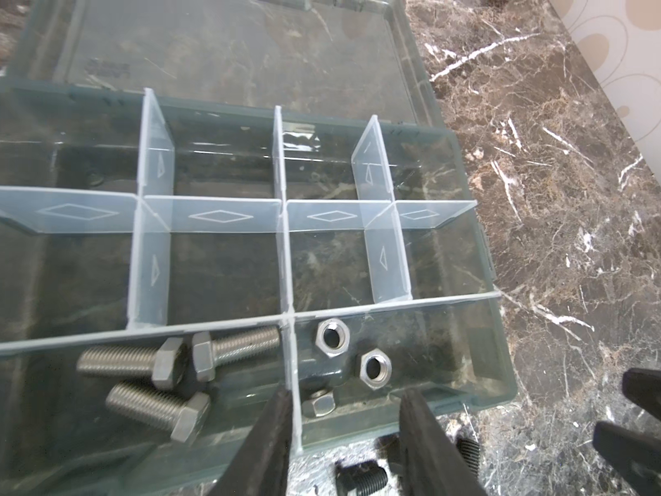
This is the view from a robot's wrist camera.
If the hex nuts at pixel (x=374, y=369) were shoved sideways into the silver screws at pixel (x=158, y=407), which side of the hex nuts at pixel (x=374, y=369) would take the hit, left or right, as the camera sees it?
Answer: left
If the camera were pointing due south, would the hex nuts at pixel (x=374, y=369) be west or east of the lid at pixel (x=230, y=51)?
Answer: west
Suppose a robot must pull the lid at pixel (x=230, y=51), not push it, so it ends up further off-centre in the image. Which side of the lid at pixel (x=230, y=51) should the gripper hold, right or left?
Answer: left
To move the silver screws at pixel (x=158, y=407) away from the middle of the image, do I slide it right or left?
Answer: left
